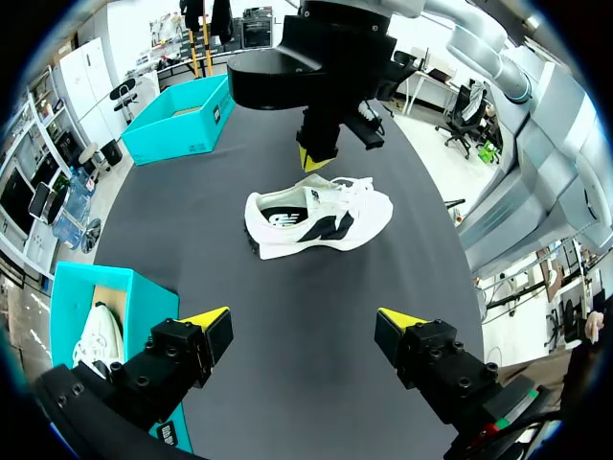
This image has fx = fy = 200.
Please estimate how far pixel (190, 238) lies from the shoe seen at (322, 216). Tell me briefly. The actual distance between pixel (190, 238) and the shoe seen at (322, 216) is close to 10.7in.
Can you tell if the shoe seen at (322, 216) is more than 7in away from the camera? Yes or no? Yes.
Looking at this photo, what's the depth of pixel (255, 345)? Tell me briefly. From the lens, pixel (255, 345) is about 11.4in away.
